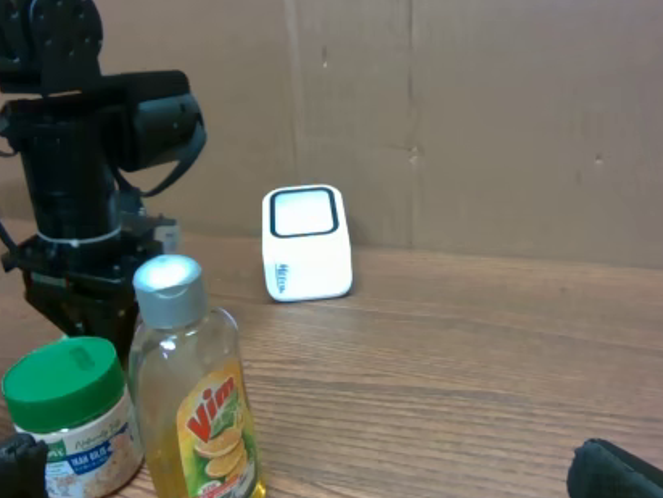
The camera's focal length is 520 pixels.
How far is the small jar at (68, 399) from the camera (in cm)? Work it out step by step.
Real size ≈ 9.9 cm
Edge pixels: (50, 346), (102, 495)
Size in pixels = √((102 − 50)² + (495 − 346)²) = 158 px
Depth = focal length × real size / size in pixels = 520 × 9.9 / 158 = 32.6 cm
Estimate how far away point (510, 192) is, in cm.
57.6
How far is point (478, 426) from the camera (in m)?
0.361
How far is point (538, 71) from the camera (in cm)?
51.8
